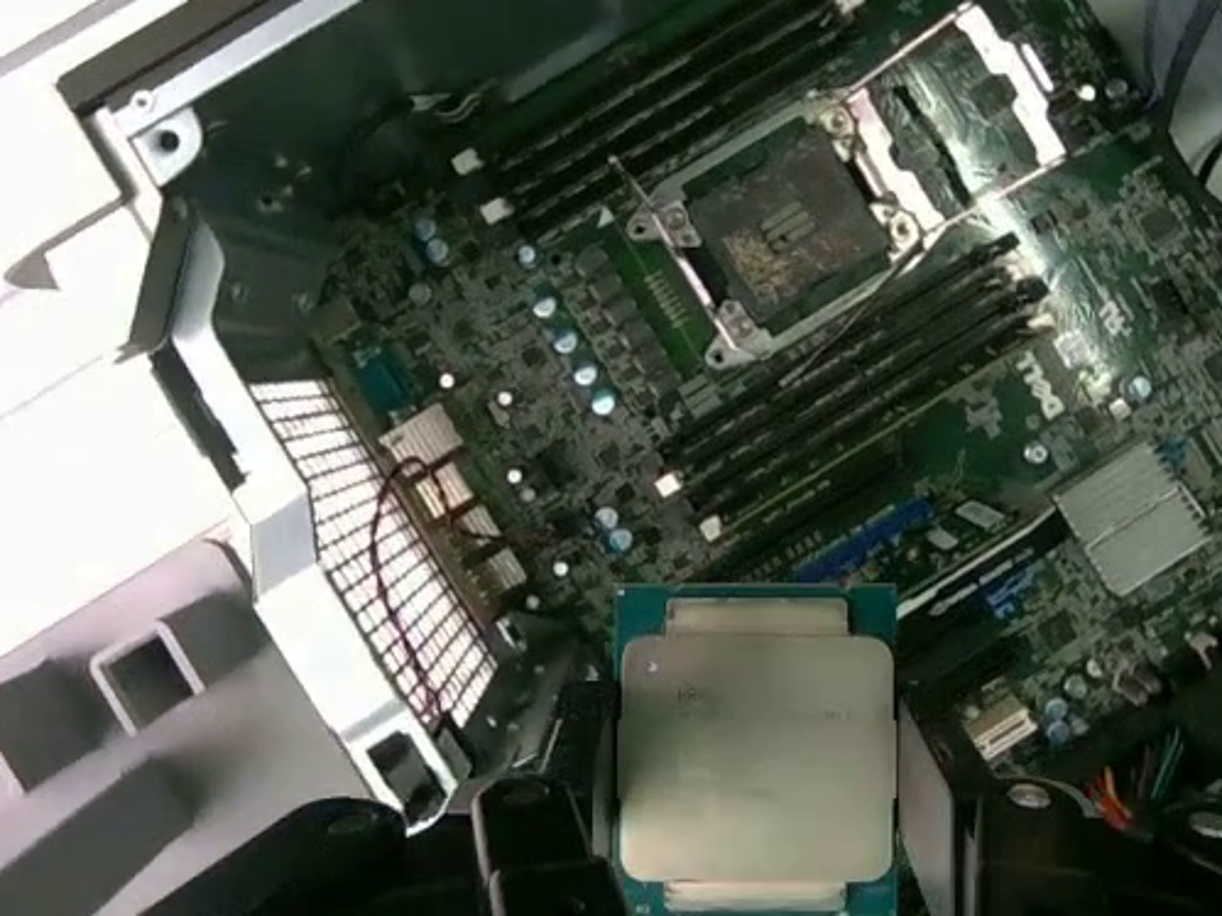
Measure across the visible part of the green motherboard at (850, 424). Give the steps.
True span ≈ 30.1 cm
Opposite edges: (625, 42), (1039, 745)
Span in pixels = sqrt((1039 - 625)^2 + (745 - 42)^2) = 816 px
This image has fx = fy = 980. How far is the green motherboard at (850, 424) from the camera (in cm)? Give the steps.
Distance from the camera = focal length * true span / span in pixels = 980 * 30.1 / 816 = 36.1 cm
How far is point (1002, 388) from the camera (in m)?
0.363
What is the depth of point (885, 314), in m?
0.357
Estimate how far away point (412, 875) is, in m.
0.100
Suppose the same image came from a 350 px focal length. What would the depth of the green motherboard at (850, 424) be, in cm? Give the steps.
Distance from the camera = focal length * true span / span in pixels = 350 * 30.1 / 816 = 12.9 cm
